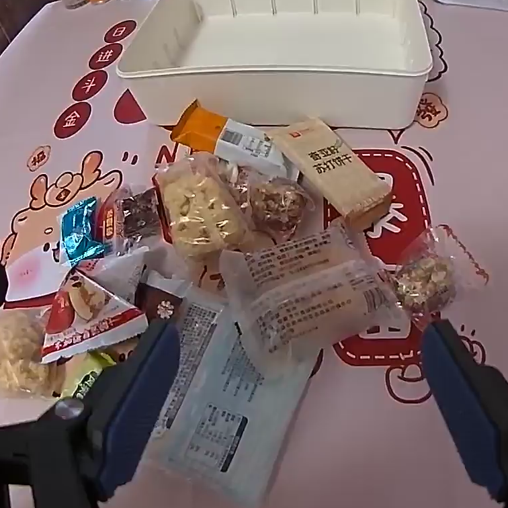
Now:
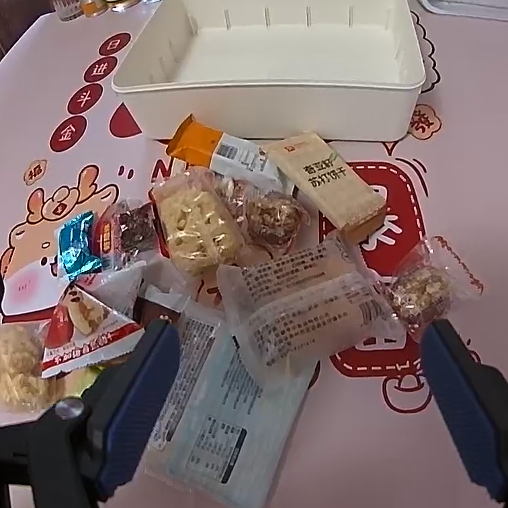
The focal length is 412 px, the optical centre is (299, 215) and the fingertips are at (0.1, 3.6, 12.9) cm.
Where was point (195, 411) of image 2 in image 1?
[195, 399]
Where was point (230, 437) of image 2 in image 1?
[230, 425]
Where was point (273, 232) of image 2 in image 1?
[277, 218]
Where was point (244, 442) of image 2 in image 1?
[245, 430]
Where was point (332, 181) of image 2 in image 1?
[337, 167]
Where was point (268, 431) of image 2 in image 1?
[269, 419]
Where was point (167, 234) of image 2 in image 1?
[170, 219]
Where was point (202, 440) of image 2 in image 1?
[202, 428]
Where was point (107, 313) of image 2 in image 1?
[108, 298]
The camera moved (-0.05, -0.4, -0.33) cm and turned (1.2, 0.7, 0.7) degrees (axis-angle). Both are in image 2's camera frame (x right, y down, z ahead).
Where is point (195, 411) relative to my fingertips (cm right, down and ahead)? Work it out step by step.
Match in image 1: (195, 399)
Lens distortion: too large to triangulate
Depth ≈ 25.2 cm
Right of the camera ≈ -7.1 cm
Down from the camera ≈ 13.4 cm
Offset = (right, down, depth) - fingertips = (-7.1, 13.4, 25.2) - (0.1, 3.6, 12.9) = (-7.2, 9.8, 12.3) cm
If I closed now, would that point be between the fingertips? no
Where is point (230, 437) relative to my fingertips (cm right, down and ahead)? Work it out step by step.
Match in image 1: (230, 425)
Lens distortion: too large to triangulate
Depth ≈ 24.9 cm
Right of the camera ≈ -4.8 cm
Down from the camera ≈ 15.1 cm
Offset = (right, down, depth) - fingertips = (-4.8, 15.1, 24.9) - (0.1, 3.6, 12.9) = (-4.9, 11.5, 12.0) cm
If I closed now, would that point be between the fingertips? no
